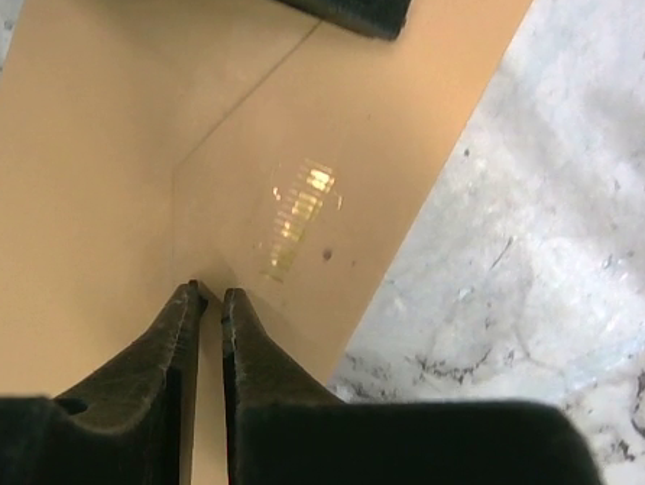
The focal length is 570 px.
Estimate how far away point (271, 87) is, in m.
0.137
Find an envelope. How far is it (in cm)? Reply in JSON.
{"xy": [184, 129], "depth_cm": 14.2}
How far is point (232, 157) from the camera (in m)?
0.142
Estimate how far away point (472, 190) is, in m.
0.140
